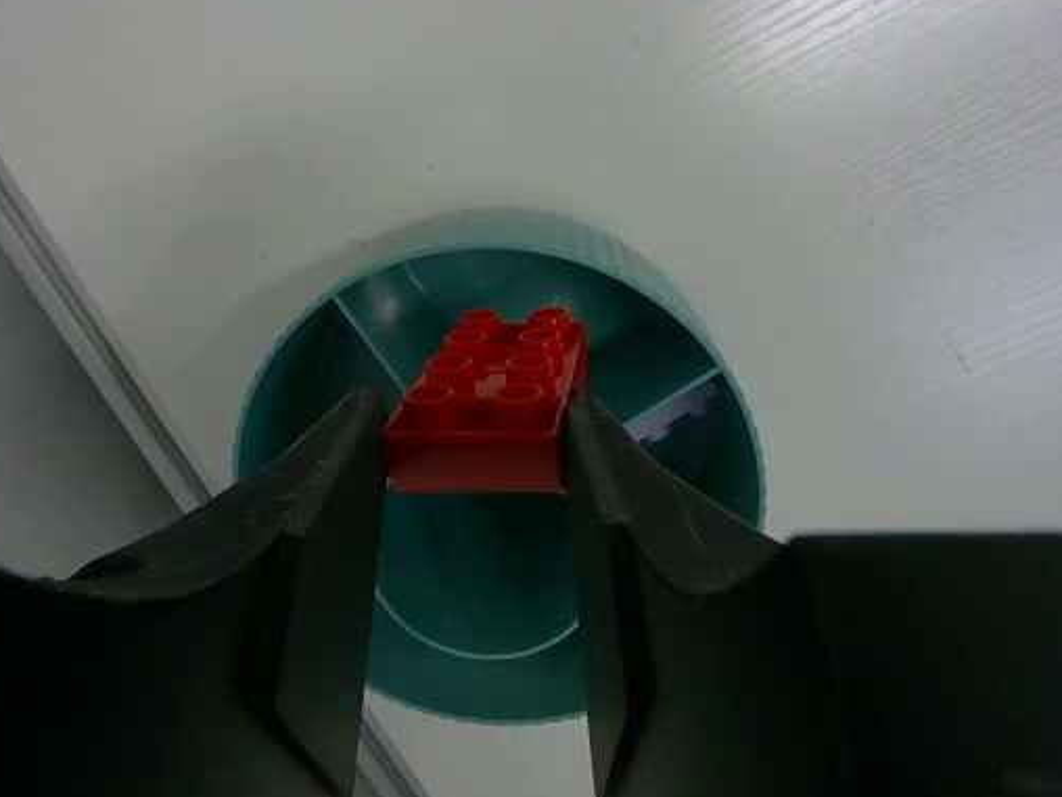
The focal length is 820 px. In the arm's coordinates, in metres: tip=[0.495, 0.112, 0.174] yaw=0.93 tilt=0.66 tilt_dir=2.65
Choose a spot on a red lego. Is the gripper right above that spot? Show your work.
Red lego: pixel (475, 425)
Spot straight below the gripper: (476, 412)
Gap right in the image: about 0.000 m
Gap up in the image: about -0.001 m
Image right, in the arm's axes = (cos(yaw), sin(yaw)) = (cos(0.93), sin(0.93)) = (0.598, 0.802)
Image up, in the arm's axes = (-sin(yaw), cos(yaw)) = (-0.802, 0.598)
Move = gap right * image right + gap up * image up = 0.000 * (0.598, 0.802) + (-0.001) * (-0.802, 0.598) = (0.001, -0.001) m
Goal = tip + move = (0.495, 0.112) + (0.001, -0.001) = (0.496, 0.111) m
Distance to move = sqrt(0.001^2 + (-0.001)^2) = 0.001 m
Lined up (within 0.02 m)? 0.001 < 0.02, so yes
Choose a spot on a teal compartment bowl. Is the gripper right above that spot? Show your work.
Teal compartment bowl: pixel (475, 643)
Spot straight below the gripper: (476, 412)
Gap right in the image: about -0.010 m
Gap up in the image: about -0.081 m
Image right, in the arm's axes = (cos(yaw), sin(yaw)) = (cos(0.93), sin(0.93)) = (0.598, 0.802)
Image up, in the arm's axes = (-sin(yaw), cos(yaw)) = (-0.802, 0.598)
Move = gap right * image right + gap up * image up = -0.010 * (0.598, 0.802) + (-0.081) * (-0.802, 0.598) = (0.059, -0.056) m
Goal = tip + move = (0.495, 0.112) + (0.059, -0.056) = (0.554, 0.056) m
Distance to move = sqrt(0.059^2 + (-0.056)^2) = 0.081 m
Lined up (within 0.02 m)? 0.081 >= 0.02, so no
